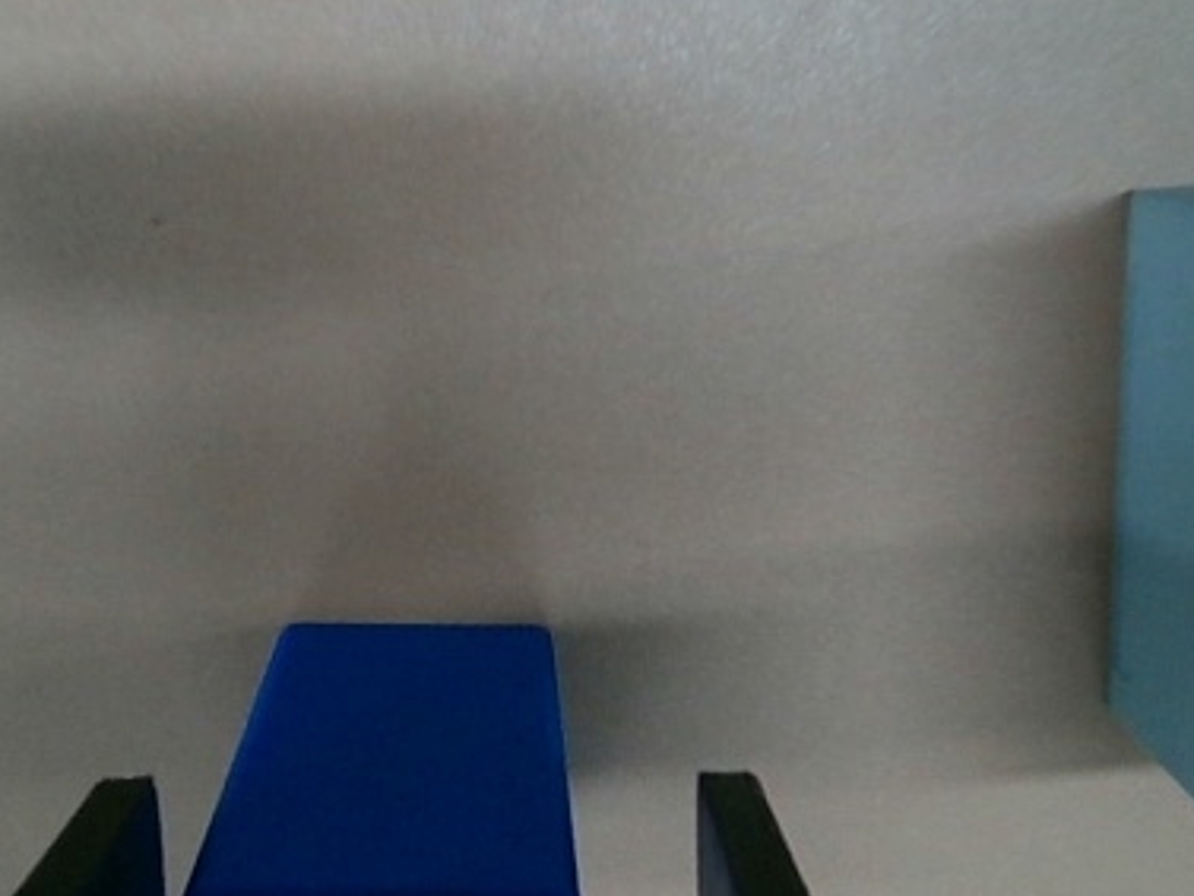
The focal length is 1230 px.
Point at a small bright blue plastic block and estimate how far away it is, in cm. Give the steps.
Location: (384, 884)
Endpoints: (191, 877), (574, 877)
Apparent span = 574 − 191 = 383 px
Physical span ≈ 4.0 cm
Depth = focal length × physical span / apparent span = 1230 × 4.0 / 383 = 12.8 cm
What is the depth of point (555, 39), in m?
0.182
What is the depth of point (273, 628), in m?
0.202
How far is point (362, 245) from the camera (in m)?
0.188
